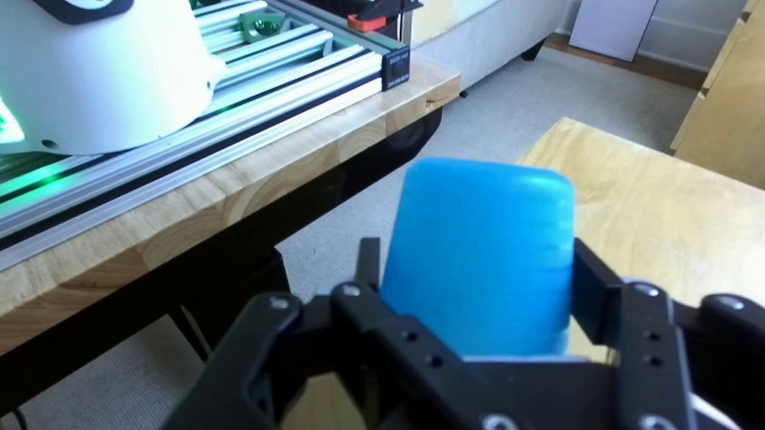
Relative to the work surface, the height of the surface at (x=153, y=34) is 7.4 centimetres.
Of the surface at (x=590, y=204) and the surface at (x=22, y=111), the surface at (x=590, y=204) is lower.
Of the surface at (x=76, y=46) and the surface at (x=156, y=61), the surface at (x=76, y=46) is higher.
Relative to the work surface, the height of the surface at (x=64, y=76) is 6.3 centimetres.
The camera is 19.5 centimetres above the work surface.
